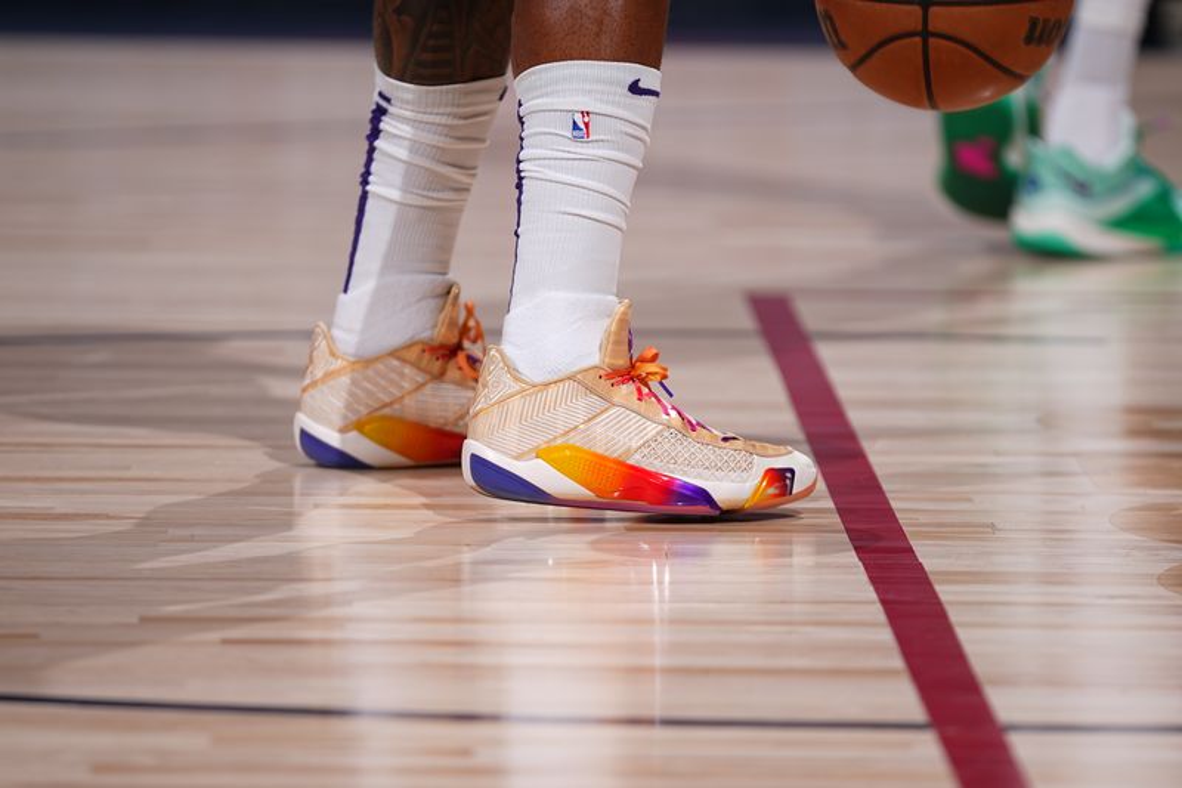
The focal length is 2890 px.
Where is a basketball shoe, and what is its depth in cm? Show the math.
Pixel: (616, 441)
Edges: (472, 414), (814, 479)
Size in pixels = √((814 − 472)² + (479 − 414)²) = 348 px
Real size ≈ 32.0 cm
Distance = focal length × real size / size in pixels = 2890 × 32.0 / 348 = 265.7 cm
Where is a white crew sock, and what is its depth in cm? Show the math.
Pixel: (574, 206)
Edges: (547, 377), (597, 61)
Size in pixels = √((597 − 547)² + (377 − 61)²) = 320 px
Real size ≈ 29.2 cm
Distance = focal length × real size / size in pixels = 2890 × 29.2 / 320 = 263.7 cm
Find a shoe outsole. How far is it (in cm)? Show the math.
Pixel: (622, 487)
Edges: (466, 475), (811, 493)
Size in pixels = √((811 − 466)² + (493 − 475)²) = 345 px
Real size ≈ 31.8 cm
Distance = focal length × real size / size in pixels = 2890 × 31.8 / 345 = 266.4 cm
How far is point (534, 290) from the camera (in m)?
2.645
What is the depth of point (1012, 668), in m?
2.274
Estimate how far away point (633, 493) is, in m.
2.642
